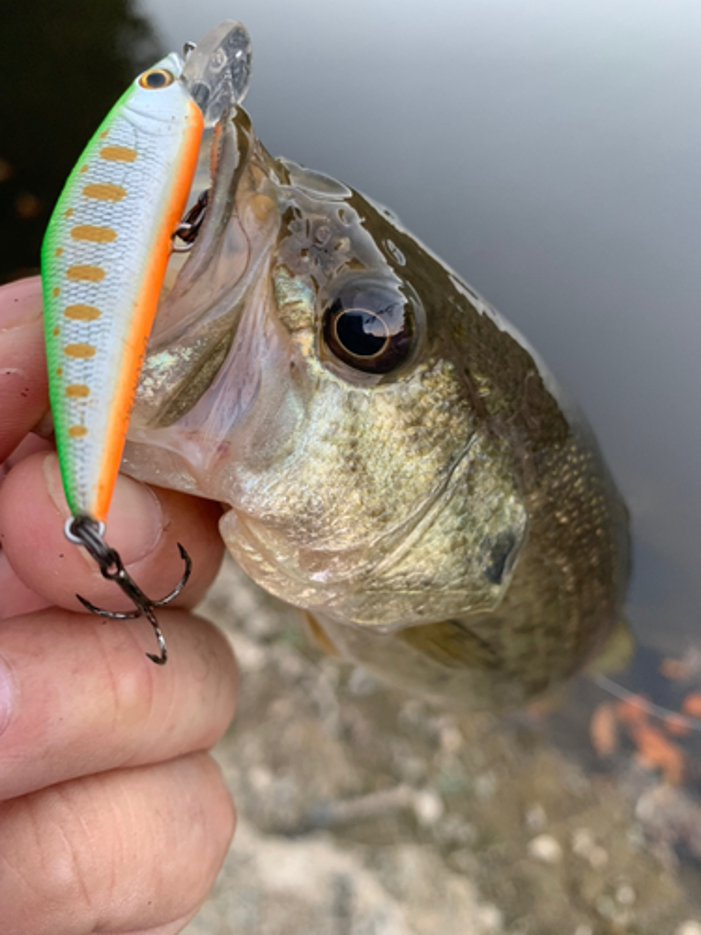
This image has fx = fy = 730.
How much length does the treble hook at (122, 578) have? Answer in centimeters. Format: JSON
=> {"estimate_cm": 1.8}
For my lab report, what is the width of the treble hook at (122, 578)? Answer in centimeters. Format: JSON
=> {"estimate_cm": 1.2}
